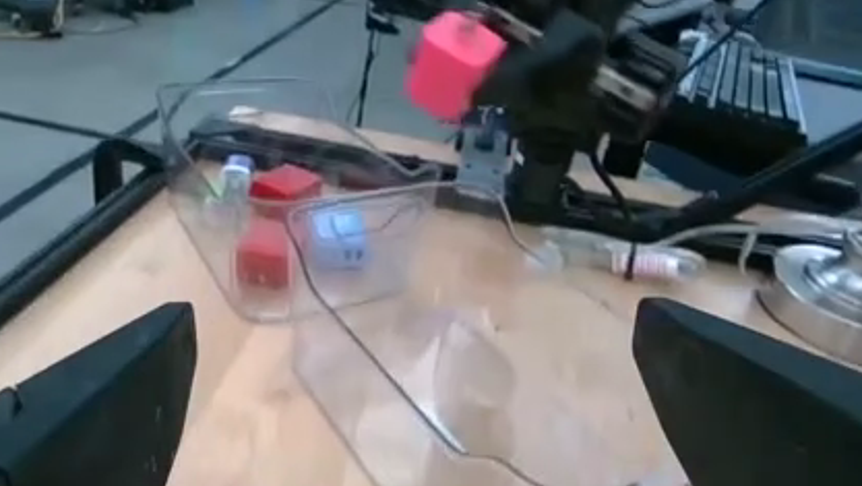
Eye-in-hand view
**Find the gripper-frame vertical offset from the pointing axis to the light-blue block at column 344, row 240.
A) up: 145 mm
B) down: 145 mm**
B) down: 145 mm

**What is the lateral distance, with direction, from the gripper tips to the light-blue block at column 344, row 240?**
Left: 17 mm.

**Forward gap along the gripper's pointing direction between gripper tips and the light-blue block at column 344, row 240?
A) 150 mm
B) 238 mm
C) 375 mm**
C) 375 mm

